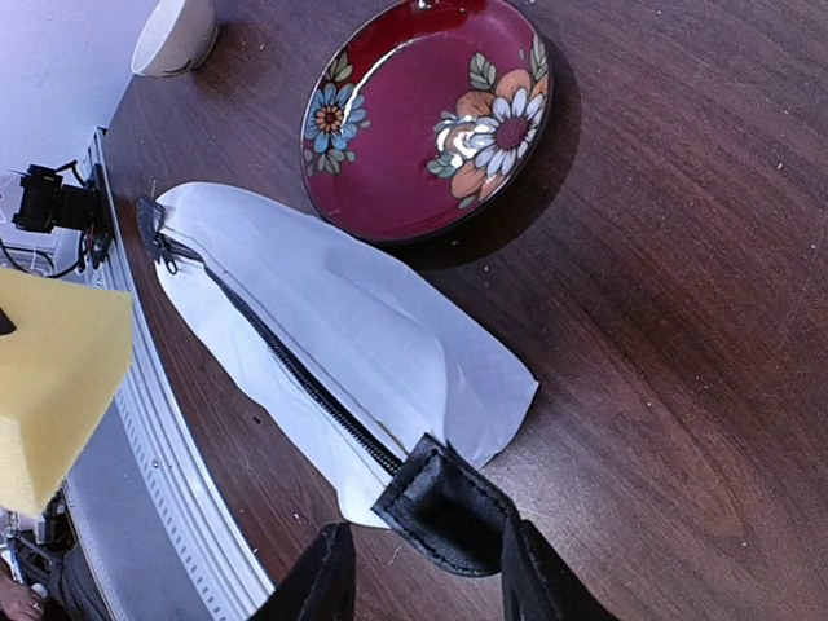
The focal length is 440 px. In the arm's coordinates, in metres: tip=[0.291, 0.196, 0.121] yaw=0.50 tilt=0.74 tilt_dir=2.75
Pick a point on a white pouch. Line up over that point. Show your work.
White pouch: pixel (315, 320)
Spot straight below the gripper: (439, 534)
Gap right in the picture ≈ -0.044 m
Gap up in the picture ≈ 0.056 m
Picture right, in the arm's axes = (cos(yaw), sin(yaw)) = (cos(0.50), sin(0.50)) = (0.878, 0.479)
Picture up, in the arm's axes = (-sin(yaw), cos(yaw)) = (-0.479, 0.878)
Move = gap right × picture right + gap up × picture up = -0.044 × (0.878, 0.479) + 0.056 × (-0.479, 0.878) = (-0.065, 0.028) m
New position = tip + move = (0.291, 0.196) + (-0.065, 0.028) = (0.226, 0.224) m
Distance to move = √((-0.065)² + 0.028²) = 0.071 m
Lined up before the move (within 0.02 m)? 0.071 ≥ 0.02, so no
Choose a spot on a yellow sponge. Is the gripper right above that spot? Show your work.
Yellow sponge: pixel (67, 355)
Spot straight below the gripper: (439, 534)
Gap right in the picture ≈ -0.093 m
Gap up in the picture ≈ 0.043 m
Picture right, in the arm's axes = (cos(yaw), sin(yaw)) = (cos(0.50), sin(0.50)) = (0.878, 0.479)
Picture up, in the arm's axes = (-sin(yaw), cos(yaw)) = (-0.479, 0.878)
Move = gap right × picture right + gap up × picture up = -0.093 × (0.878, 0.479) + 0.043 × (-0.479, 0.878) = (-0.102, -0.007) m
New position = tip + move = (0.291, 0.196) + (-0.102, -0.007) = (0.189, 0.189) m
Distance to move = √((-0.102)² + (-0.007)²) = 0.102 m
Lined up (within 0.02 m)? 0.102 ≥ 0.02, so no
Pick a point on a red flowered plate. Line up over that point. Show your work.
Red flowered plate: pixel (427, 113)
Spot straight below the gripper: (439, 534)
Gap right in the picture ≈ -0.052 m
Gap up in the picture ≈ 0.179 m
Picture right, in the arm's axes = (cos(yaw), sin(yaw)) = (cos(0.50), sin(0.50)) = (0.878, 0.479)
Picture up, in the arm's axes = (-sin(yaw), cos(yaw)) = (-0.479, 0.878)
Move = gap right × picture right + gap up × picture up = -0.052 × (0.878, 0.479) + 0.179 × (-0.479, 0.878) = (-0.131, 0.132) m
New position = tip + move = (0.291, 0.196) + (-0.131, 0.132) = (0.160, 0.328) m
Distance to move = √((-0.131)² + 0.132²) = 0.186 m
Lined up before the move (within 0.02 m)? 0.186 ≥ 0.02, so no
